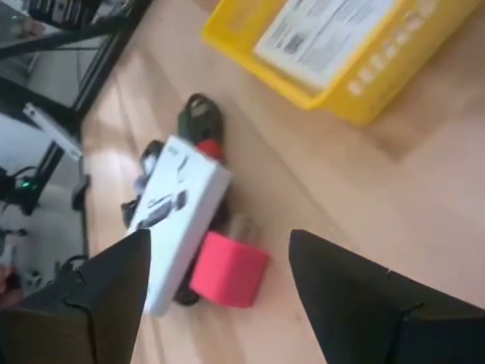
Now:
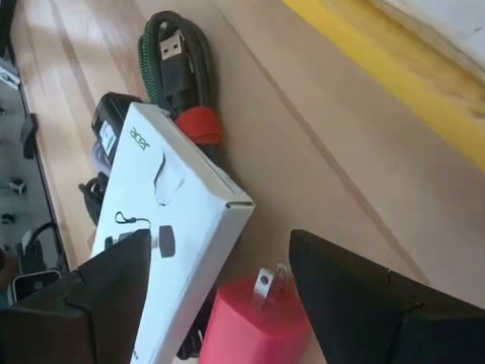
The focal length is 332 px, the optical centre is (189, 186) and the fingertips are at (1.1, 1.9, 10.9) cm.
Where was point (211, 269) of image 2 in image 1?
[205, 213]
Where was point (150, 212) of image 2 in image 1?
[172, 189]
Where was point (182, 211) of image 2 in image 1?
[193, 180]
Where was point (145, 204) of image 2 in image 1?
[170, 185]
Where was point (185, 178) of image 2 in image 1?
[197, 162]
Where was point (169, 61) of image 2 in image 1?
[196, 118]
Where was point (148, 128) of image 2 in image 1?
[179, 143]
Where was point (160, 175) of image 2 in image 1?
[182, 167]
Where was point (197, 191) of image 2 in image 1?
[203, 165]
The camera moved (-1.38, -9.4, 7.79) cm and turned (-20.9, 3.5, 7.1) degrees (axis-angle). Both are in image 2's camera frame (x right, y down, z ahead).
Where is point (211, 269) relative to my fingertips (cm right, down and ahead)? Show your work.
In image 1: (205, 213)
Lens distortion: small
With the camera's turn undone = (205, 213) rotated by (20.9, -3.5, -7.1) degrees = (180, 89)
Parallax in y = 89 - 269 = -180 px
Pixels from centre = 89 - 186 = -97 px
Depth = (focal length * move down - pixels from centre * move ahead) / parallax = (332 * (-9.4) - (-97) * 7.79) / (-180) = (-3120.8 - (-755.63)) / (-180) = -2365.17 / (-180) = 13.1 cm
Right of the camera = (x - centre x) * depth / focal length = (211 - 189) * 13.1 / 332 = 0.9 cm
Down from the camera = (y - centre y) * depth / focal length = (269 - 186) * 13.1 / 332 = 3.3 cm
From the fingertips = (right, down, depth) - fingertips = (0.9, 3.3, 13.1) - (1.1, 1.9, 10.9) = (-0.2, 1.4, 2.2) cm
Between the fingers? no
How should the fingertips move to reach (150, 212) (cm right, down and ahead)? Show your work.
In image 1: (172, 189)
Lens distortion: small
With the camera's turn undone = (172, 189) rotated by (20.9, -3.5, -7.1) degrees = (142, 66)
Parallax in y = 66 - 212 = -146 px
Pixels from centre = 66 - 186 = -120 px
Depth = (focal length * move down - pixels from centre * move ahead) / parallax = (332 * (-9.4) - (-120) * 7.79) / (-146) = (-3120.8 - (-934.8)) / (-146) = -2186 / (-146) = 15.0 cm
Right of the camera = (x - centre x) * depth / focal length = (150 - 189) * 15.0 / 332 = -1.8 cm
Down from the camera = (y - centre y) * depth / focal length = (212 - 186) * 15.0 / 332 = 1.2 cm
From the fingertips = (right, down, depth) - fingertips = (-1.8, 1.2, 15.0) - (1.1, 1.9, 10.9) = (-2.9, -0.7, 4.1) cm
Between the fingers? no
